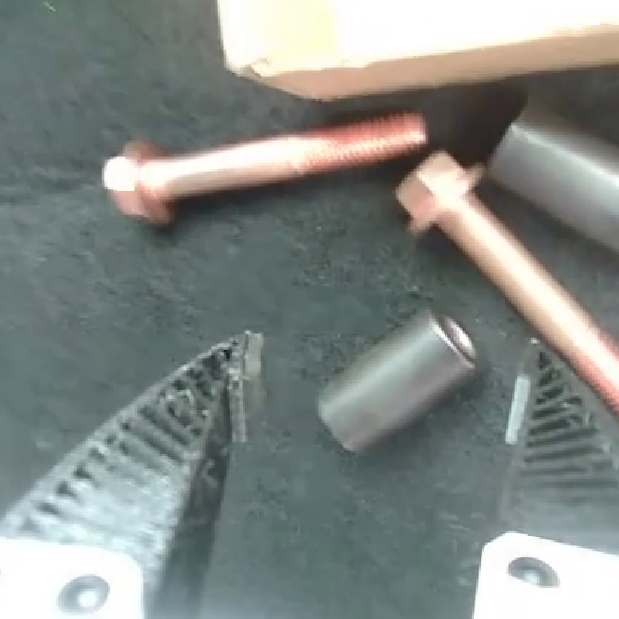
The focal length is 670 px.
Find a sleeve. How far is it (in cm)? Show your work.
Location: (410, 377)
Opposite edges: (372, 347), (421, 414)
Apparent size = sqrt((421 - 372)^2 + (414 - 347)^2) = 83 px
True size: about 1.7 cm
Depth = focal length * true size / apparent size = 670 * 1.7 / 83 = 13.7 cm
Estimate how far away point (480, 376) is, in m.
0.158
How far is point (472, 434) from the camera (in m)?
0.160
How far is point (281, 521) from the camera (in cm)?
18.5
